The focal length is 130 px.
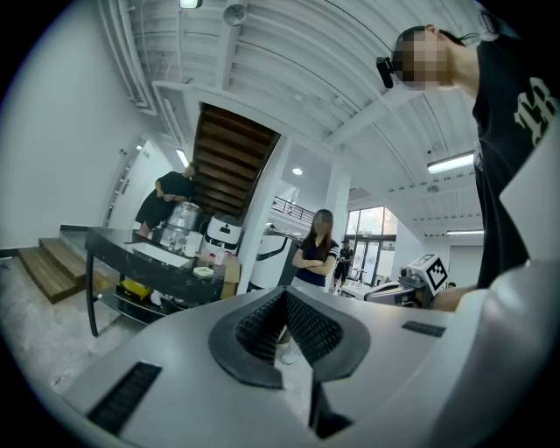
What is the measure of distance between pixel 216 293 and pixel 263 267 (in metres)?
1.134

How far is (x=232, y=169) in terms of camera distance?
230.6 cm

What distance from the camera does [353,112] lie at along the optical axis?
1.274 m

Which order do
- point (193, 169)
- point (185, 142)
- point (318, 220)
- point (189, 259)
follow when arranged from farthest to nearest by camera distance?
point (185, 142), point (193, 169), point (318, 220), point (189, 259)

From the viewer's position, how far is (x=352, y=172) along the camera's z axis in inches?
79.05

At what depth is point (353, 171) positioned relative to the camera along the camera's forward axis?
2014mm

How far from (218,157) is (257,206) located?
1330mm

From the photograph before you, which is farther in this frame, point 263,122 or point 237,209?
point 237,209

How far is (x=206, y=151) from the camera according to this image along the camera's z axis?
211.5 centimetres

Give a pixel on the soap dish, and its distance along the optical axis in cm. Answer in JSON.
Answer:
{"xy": [204, 271], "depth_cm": 75.5}

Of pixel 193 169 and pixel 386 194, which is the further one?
pixel 386 194

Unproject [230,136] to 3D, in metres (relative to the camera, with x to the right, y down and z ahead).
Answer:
(-0.851, -1.393, 1.876)

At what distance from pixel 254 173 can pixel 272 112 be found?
1.215 meters

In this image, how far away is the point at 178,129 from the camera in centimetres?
184.2

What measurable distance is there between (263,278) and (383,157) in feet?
8.735

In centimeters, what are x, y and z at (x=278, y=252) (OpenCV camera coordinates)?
(-5.3, 43.9, 184.8)

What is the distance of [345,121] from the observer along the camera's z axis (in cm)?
143.9

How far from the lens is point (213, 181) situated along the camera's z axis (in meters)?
2.588
